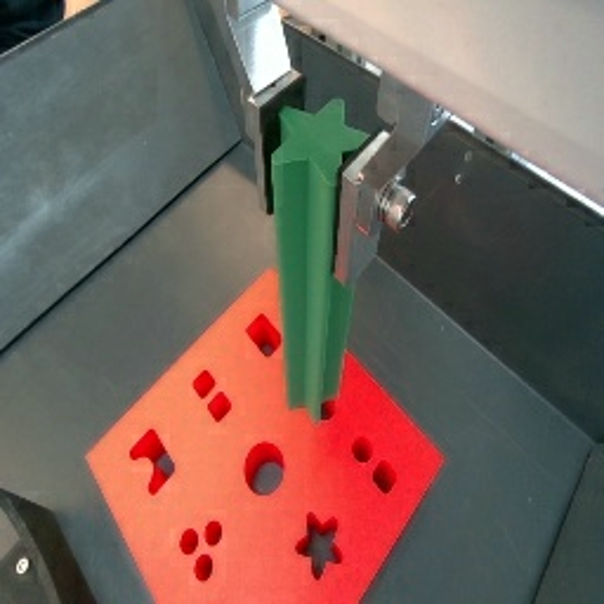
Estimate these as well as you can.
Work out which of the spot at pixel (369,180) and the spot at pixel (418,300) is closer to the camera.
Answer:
The spot at pixel (369,180).
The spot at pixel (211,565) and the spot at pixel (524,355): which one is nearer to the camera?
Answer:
The spot at pixel (211,565).
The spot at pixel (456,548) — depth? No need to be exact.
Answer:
34 centimetres.
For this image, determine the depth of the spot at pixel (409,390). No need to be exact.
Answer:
40 centimetres.
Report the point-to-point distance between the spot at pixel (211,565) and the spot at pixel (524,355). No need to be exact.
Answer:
35 centimetres.
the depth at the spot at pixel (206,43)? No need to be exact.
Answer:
54 centimetres.
